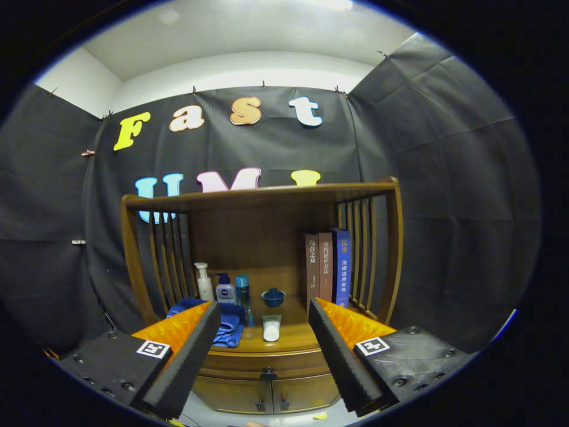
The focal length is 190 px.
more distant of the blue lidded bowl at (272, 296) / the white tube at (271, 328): The blue lidded bowl.
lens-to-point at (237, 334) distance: 0.369m.
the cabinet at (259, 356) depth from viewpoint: 0.298m.
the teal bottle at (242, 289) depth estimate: 0.515m.
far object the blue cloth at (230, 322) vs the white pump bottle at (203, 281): The white pump bottle.
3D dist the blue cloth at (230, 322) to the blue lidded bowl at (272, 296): 0.199m.
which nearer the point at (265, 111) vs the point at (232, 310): The point at (232, 310).
